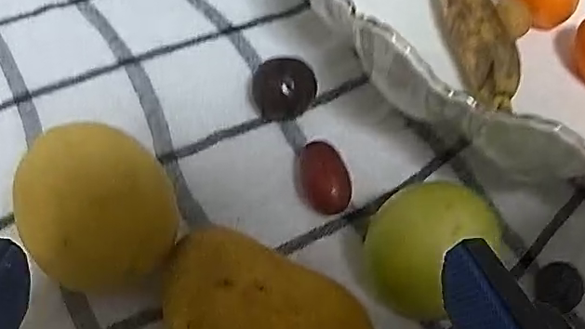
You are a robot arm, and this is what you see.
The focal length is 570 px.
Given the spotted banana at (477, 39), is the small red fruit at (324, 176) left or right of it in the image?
left
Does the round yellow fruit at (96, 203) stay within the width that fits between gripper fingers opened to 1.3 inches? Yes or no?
no
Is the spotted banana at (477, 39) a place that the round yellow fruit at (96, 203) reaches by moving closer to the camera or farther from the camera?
farther
